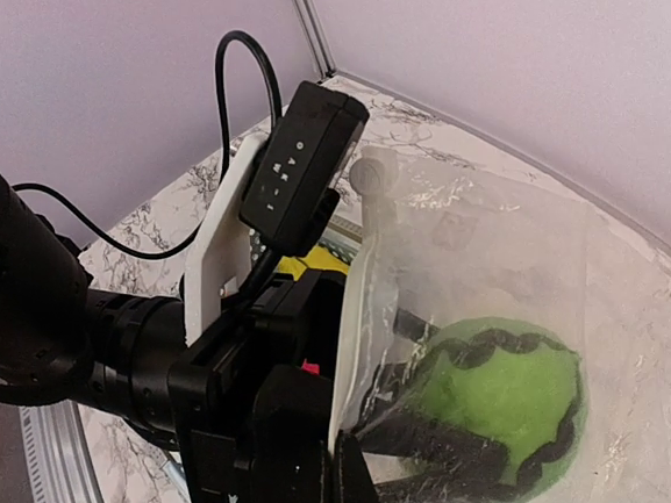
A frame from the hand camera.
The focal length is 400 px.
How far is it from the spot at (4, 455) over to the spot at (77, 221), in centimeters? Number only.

47.1

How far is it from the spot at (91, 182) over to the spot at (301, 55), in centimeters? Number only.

52.1

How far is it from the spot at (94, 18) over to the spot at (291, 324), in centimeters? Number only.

69.1

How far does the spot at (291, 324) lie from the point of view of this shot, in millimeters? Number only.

139

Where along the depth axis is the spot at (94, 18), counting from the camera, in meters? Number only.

0.516

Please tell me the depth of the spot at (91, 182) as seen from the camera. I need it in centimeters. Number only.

67.0

